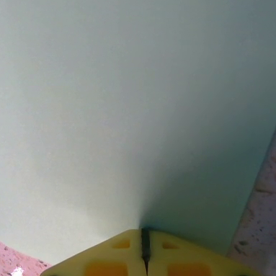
Report the depth value at the sheet at (143, 94). Tell me briefly. Answer: The camera is separated from the sheet at (143, 94) by 7.4 centimeters.
What is the distance between pixel (131, 54) and the sheet at (143, 94), measured point to point? Tell me briefly. Answer: The straight-line distance between pixel (131, 54) and the sheet at (143, 94) is 1.1 centimeters.
Pixel (118, 194) closer than pixel (66, 256)? Answer: yep
Distance of pixel (224, 179) from the lens? Tell me briefly. Answer: Seen from the camera, pixel (224, 179) lies at a depth of 7.2 centimeters.
What depth would a depth sensor at the camera report for pixel (131, 54)? Tell me briefly. Answer: Seen from the camera, pixel (131, 54) lies at a depth of 7.2 centimeters.
dist pixel (66, 256) to pixel (199, 50)? Tell me briefly. Answer: The Euclidean distance from pixel (66, 256) to pixel (199, 50) measures 9.7 centimeters.
